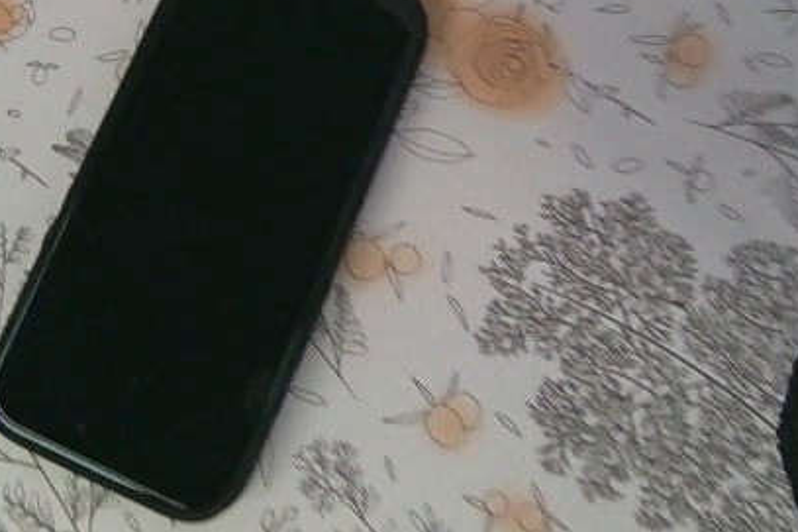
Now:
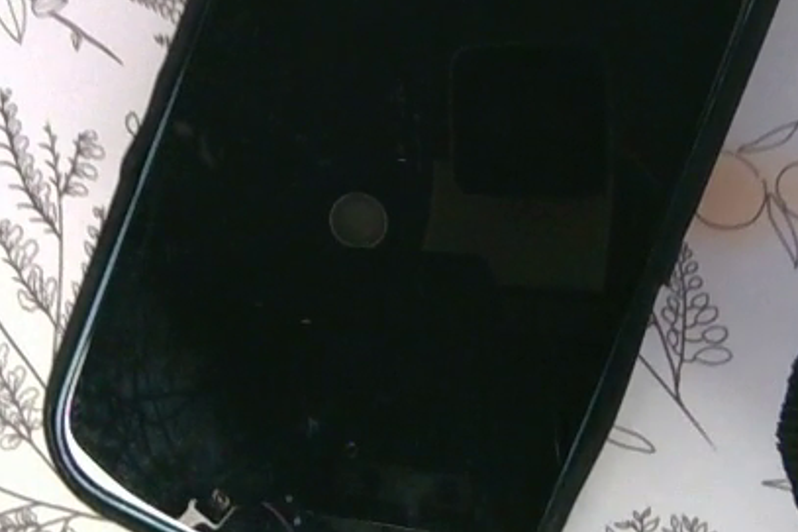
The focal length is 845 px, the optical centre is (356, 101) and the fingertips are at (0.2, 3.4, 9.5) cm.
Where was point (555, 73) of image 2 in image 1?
[272, 193]
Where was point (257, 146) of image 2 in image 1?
[118, 229]
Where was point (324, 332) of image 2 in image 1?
[145, 330]
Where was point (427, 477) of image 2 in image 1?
[195, 413]
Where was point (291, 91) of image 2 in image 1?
[138, 200]
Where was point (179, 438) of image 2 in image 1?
[60, 397]
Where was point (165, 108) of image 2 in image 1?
[70, 208]
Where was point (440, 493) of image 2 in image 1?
[201, 422]
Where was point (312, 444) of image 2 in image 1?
[134, 393]
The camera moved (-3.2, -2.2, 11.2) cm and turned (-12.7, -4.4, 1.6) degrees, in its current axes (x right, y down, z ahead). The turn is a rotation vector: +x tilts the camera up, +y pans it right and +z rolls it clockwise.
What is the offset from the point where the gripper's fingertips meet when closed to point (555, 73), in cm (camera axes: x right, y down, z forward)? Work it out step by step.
Match in image 1: (272, 193)
Lens distortion: small
Without the rotation = (272, 193) rotated by (12.7, 4.4, -1.6) degrees = (337, 6)
Shift in x = 337 − 555 = -218 px
Pixels from centre = 337 − 356 = -19 px
Depth = (focal length × move right − pixels from centre × move ahead) / shift = (845 × (-3.2) − (-19) × 11.2) / (-218) = (-2704 − (-212.8)) / (-218) = -2491.2 / (-218) = 11.4 cm
Right of the camera = (x − centre x) × depth / focal length = (555 − 356) × 11.4 / 845 = 2.7 cm
Down from the camera = (y − centre y) × depth / focal length = (73 − 101) × 11.4 / 845 = -0.4 cm
From the fingertips = (right, down, depth) − fingertips = (2.7, -0.4, 11.4) − (0.2, 3.4, 9.5) = (2.5, -3.8, 1.9) cm
Would the fingertips close on that exact spot? no
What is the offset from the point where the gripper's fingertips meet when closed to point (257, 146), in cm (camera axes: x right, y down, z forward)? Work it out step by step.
Match in image 1: (118, 229)
Lens distortion: small
Without the rotation = (118, 229) rotated by (12.7, 4.4, -1.6) degrees = (190, 45)
Shift in y = 45 − 146 = -101 px
Pixels from centre = 45 − 101 = -56 px
Depth = (focal length × move down − pixels from centre × move ahead) / shift = (845 × (-2.2) − (-56) × 11.2) / (-101) = (-1859 − (-627.2)) / (-101) = -1231.8 / (-101) = 12.2 cm
Right of the camera = (x − centre x) × depth / focal length = (257 − 356) × 12.2 / 845 = -1.4 cm
Down from the camera = (y − centre y) × depth / focal length = (146 − 101) × 12.2 / 845 = 0.6 cm
From the fingertips = (right, down, depth) − fingertips = (-1.4, 0.6, 12.2) − (0.2, 3.4, 9.5) = (-1.6, -2.8, 2.7) cm
Would the fingertips close on that exact spot? no
